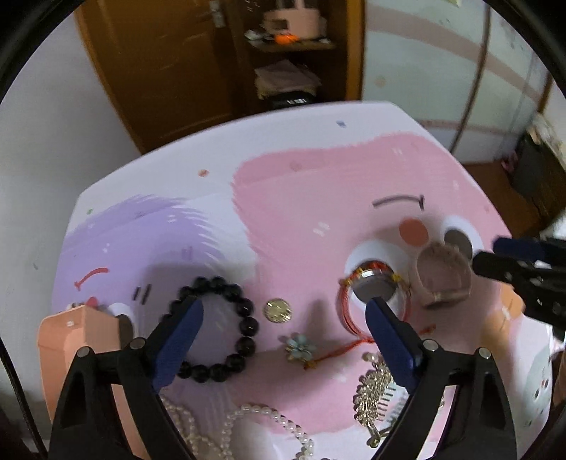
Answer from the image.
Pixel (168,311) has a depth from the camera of 6.8 inches.
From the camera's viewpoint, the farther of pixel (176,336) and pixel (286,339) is pixel (286,339).
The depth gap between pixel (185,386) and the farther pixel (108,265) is 2.7 inches.
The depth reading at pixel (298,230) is 8.0 inches.
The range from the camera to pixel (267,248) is 7.7 inches.
